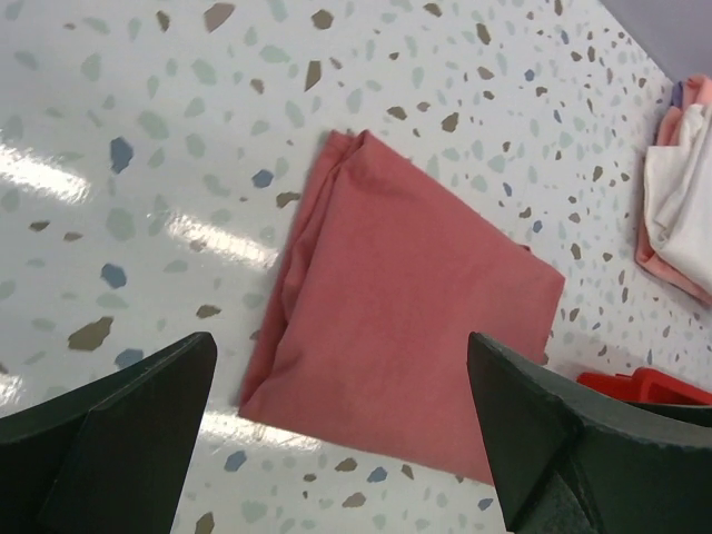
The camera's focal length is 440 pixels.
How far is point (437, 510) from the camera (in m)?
0.385
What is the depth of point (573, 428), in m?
0.076
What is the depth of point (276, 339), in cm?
30.5
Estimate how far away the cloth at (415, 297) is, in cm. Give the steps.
Actual span ≈ 21.5 cm
Endpoints: (367, 450), (449, 193)
Apparent span = √((449 - 367)² + (450 - 193)²) = 270 px
Depth = focal length × actual span / apparent span = 440 × 21.5 / 270 = 35.0 cm
